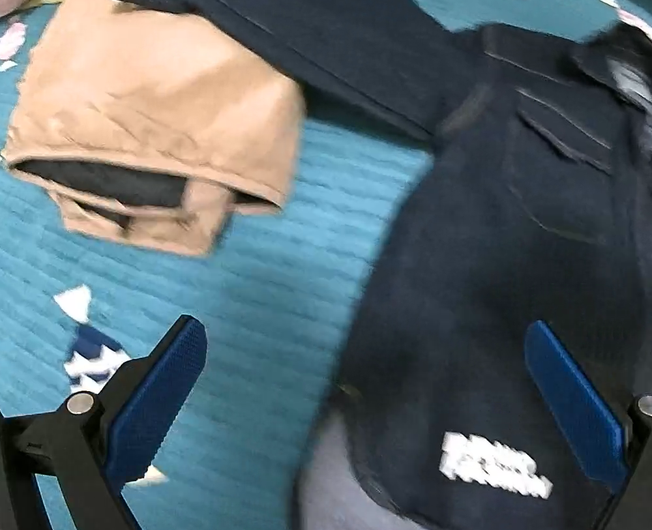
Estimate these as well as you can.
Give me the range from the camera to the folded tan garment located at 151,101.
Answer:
Its depth is about 9.1 inches.
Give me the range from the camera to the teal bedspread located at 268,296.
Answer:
Its depth is about 11.3 inches.
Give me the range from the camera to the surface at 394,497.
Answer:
Its depth is about 9.1 inches.
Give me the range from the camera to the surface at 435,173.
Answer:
Its depth is about 11.6 inches.
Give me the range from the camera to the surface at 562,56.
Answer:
Its depth is about 14.4 inches.
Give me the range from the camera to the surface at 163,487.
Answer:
Its depth is about 9.3 inches.
